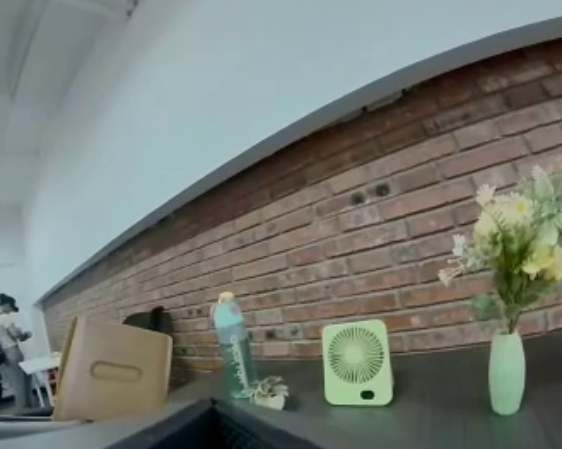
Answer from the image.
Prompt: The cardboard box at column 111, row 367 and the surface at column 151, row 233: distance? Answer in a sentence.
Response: As the crow flies, the cardboard box at column 111, row 367 to the surface at column 151, row 233 is 1.239 m.

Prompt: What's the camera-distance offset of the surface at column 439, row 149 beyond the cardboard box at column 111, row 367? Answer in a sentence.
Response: How much farther the surface at column 439, row 149 is than the cardboard box at column 111, row 367 from the camera: 0.529 m.

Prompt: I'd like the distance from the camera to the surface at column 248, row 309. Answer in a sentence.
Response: From the lens, the surface at column 248, row 309 is about 0.909 m away.

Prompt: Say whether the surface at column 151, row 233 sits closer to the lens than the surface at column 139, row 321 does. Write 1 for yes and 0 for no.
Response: 0

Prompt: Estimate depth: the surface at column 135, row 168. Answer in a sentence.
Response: The surface at column 135, row 168 appears at a camera distance of 1.113 m.

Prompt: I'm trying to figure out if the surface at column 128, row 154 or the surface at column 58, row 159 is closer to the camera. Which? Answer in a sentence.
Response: In this photo, of the surface at column 128, row 154 and the surface at column 58, row 159, the one closer to the camera is the surface at column 128, row 154.

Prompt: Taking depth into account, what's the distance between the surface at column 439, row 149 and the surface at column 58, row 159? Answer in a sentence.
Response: The estimated distance from the surface at column 58, row 159 to the surface at column 439, row 149 is 2.699 m.

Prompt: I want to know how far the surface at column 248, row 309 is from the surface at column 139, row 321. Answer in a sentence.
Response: Taking depth into account, the surface at column 248, row 309 and the surface at column 139, row 321 are 0.591 m apart.

